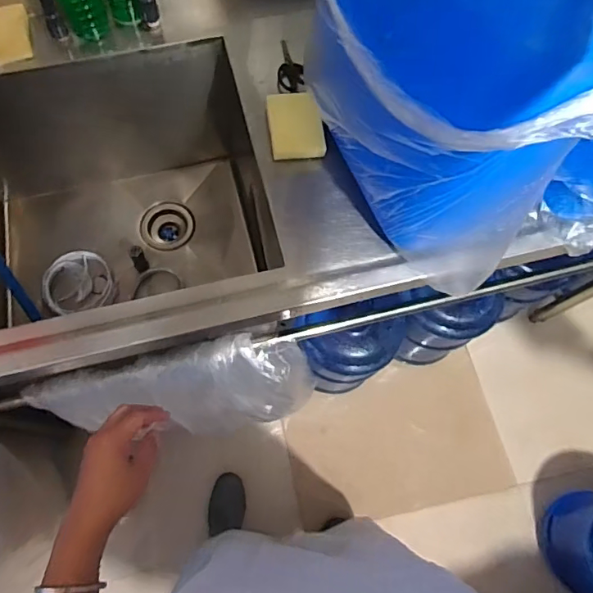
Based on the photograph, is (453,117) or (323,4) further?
(323,4)

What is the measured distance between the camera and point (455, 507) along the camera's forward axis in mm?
1478

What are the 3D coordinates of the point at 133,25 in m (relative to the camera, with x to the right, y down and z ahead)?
(-0.285, -0.471, 0.782)

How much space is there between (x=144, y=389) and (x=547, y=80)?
2.609ft

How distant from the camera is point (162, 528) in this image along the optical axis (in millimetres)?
1707

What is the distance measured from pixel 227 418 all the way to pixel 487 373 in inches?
34.65

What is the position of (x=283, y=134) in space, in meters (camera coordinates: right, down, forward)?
(-0.022, -0.242, 0.701)

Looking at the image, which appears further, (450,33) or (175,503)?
(175,503)

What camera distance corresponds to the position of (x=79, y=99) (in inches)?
40.69

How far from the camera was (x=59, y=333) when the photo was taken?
61.4 centimetres

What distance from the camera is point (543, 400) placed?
1.584 metres

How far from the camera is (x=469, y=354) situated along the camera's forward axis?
1602 millimetres

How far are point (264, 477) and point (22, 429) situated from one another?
0.651 meters

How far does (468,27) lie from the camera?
0.383 m

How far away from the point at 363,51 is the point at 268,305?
1.080 ft

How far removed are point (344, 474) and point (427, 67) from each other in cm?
134.0

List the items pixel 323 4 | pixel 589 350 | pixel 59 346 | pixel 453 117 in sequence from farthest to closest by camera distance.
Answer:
pixel 589 350, pixel 59 346, pixel 323 4, pixel 453 117

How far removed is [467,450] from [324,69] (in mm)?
1309

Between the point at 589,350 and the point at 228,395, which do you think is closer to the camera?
the point at 228,395

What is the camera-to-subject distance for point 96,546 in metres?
0.465

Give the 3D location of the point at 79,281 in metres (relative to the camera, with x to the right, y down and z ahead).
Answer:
(-0.461, -0.036, 0.993)

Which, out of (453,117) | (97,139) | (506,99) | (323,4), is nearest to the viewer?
(506,99)

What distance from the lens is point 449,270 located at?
65.6 centimetres
